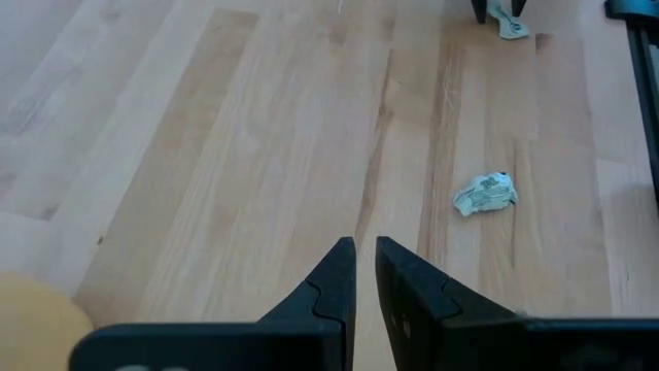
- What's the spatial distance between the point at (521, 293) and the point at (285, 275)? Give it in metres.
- 0.171 m
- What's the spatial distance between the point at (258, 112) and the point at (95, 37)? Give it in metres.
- 0.195 m
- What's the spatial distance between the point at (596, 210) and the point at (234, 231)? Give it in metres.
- 0.287 m
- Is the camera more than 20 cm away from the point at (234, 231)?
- Yes
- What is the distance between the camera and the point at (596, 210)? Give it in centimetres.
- 26.4 cm
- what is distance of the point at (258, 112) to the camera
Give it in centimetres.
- 29.8 cm
